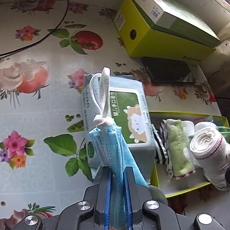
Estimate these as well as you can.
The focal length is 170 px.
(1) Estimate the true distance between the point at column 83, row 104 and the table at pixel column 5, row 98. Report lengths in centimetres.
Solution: Best guess: 13.5 centimetres.
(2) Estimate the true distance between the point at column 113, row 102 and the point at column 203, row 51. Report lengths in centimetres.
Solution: Best guess: 36.8 centimetres.
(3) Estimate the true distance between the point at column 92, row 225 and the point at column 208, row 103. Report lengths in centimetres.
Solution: Best guess: 48.8 centimetres.
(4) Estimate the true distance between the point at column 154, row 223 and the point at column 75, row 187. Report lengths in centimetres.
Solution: Best guess: 19.4 centimetres.
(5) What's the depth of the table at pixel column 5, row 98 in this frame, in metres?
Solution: 0.244 metres or so.
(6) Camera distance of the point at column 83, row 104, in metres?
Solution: Its depth is about 0.274 metres.
